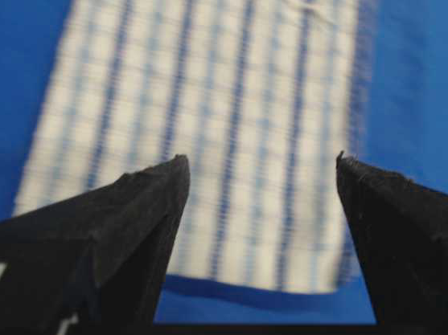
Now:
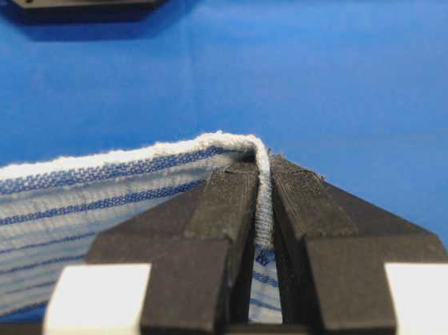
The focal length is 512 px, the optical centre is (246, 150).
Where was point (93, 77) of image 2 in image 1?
out of view
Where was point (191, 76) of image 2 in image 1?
out of view
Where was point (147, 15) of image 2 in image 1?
out of view
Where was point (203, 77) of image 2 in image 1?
out of view
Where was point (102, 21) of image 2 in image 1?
out of view
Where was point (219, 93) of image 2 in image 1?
out of view
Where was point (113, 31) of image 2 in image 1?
out of view
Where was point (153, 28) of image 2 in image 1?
out of view
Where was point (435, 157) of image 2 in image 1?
out of view
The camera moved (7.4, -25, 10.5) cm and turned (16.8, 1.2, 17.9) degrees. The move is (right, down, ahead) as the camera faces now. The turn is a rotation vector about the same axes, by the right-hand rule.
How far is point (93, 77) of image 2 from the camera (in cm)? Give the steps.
Same point in image 1: out of view, so can't triangulate
Estimated depth ≈ 31.6 cm
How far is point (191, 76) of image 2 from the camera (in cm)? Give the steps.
Same point in image 1: out of view, so can't triangulate
Estimated depth ≈ 31.9 cm
